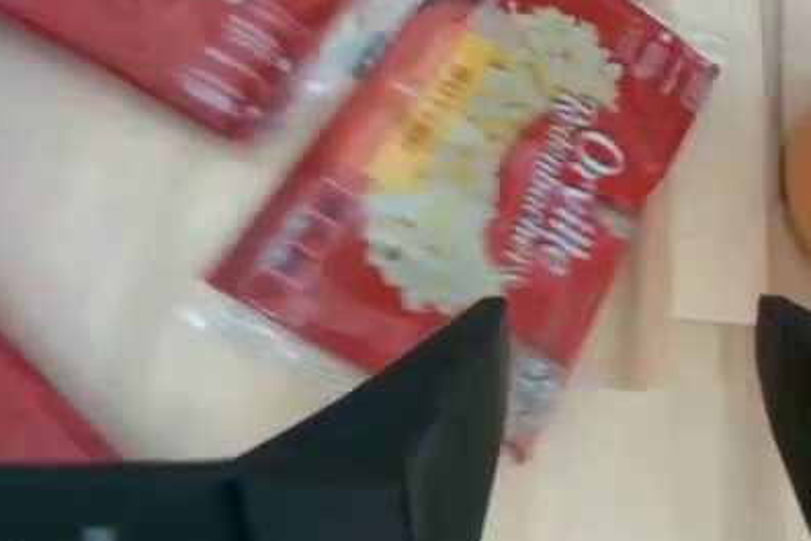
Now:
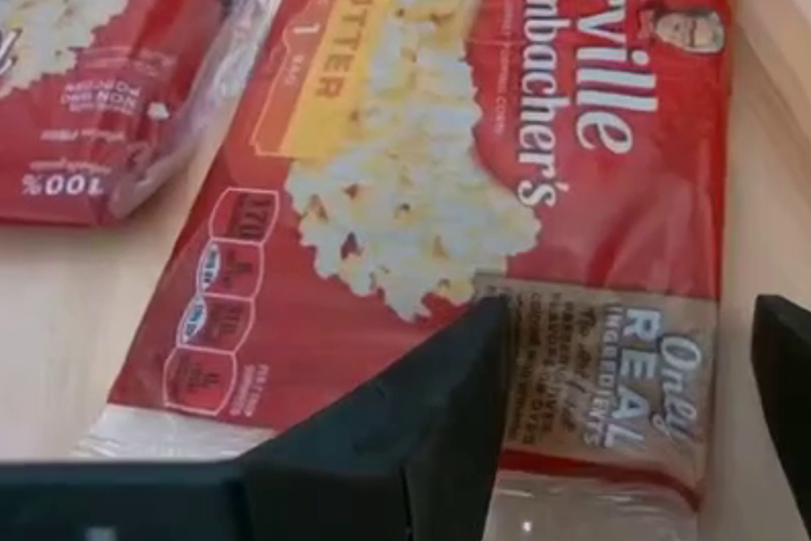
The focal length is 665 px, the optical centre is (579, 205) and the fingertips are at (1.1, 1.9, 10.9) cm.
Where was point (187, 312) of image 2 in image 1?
[273, 244]
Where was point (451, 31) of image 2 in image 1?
[494, 150]
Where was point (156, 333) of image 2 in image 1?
[248, 248]
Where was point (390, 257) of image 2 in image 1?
[413, 271]
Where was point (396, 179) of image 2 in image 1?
[433, 228]
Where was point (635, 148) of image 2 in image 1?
[565, 276]
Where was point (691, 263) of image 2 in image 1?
[564, 346]
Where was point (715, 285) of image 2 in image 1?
[569, 361]
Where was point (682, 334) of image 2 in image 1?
[551, 379]
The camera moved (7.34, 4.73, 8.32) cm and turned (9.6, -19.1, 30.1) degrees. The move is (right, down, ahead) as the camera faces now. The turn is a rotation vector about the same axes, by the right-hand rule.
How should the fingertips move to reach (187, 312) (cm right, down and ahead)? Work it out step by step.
Same point in image 1: (273, 244)
Lens distortion: small
With the camera's turn undone = (273, 244) rotated by (-9.6, 19.1, -30.1) degrees = (583, 434)
Shift in x = 583 - 187 = 396 px
Pixels from centre = 583 - 579 = 4 px
Depth = (focal length * move right - pixels from centre * move ahead) / shift = (665 * 7.34 - 4 * 8.32) / 396 = (4881.1 - 33.28) / 396 = 4847.82 / 396 = 12.2 cm
Right of the camera = (x - centre x) * depth / focal length = (187 - 579) * 12.2 / 665 = -7.2 cm
Down from the camera = (y - centre y) * depth / focal length = (312 - 205) * 12.2 / 665 = 2.0 cm
From the fingertips = (right, down, depth) - fingertips = (-7.2, 2.0, 12.2) - (1.1, 1.9, 10.9) = (-8.3, 0.1, 1.3) cm
Would the fingertips close on that exact spot? no
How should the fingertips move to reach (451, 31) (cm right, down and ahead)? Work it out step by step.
Same point in image 1: (494, 150)
Lens distortion: small
With the camera's turn undone = (494, 150) rotated by (-9.6, 19.1, -30.1) degrees = (721, 250)
Shift in x = 721 - 451 = 270 px
Pixels from centre = 721 - 579 = 142 px
Depth = (focal length * move right - pixels from centre * move ahead) / shift = (665 * 7.34 - 142 * 8.32) / 270 = (4881.1 - 1181.44) / 270 = 3699.66 / 270 = 13.7 cm
Right of the camera = (x - centre x) * depth / focal length = (451 - 579) * 13.7 / 665 = -2.6 cm
Down from the camera = (y - centre y) * depth / focal length = (31 - 205) * 13.7 / 665 = -3.6 cm
From the fingertips = (right, down, depth) - fingertips = (-2.6, -3.6, 13.7) - (1.1, 1.9, 10.9) = (-3.7, -5.5, 2.8) cm
Would the fingertips close on that exact spot? no
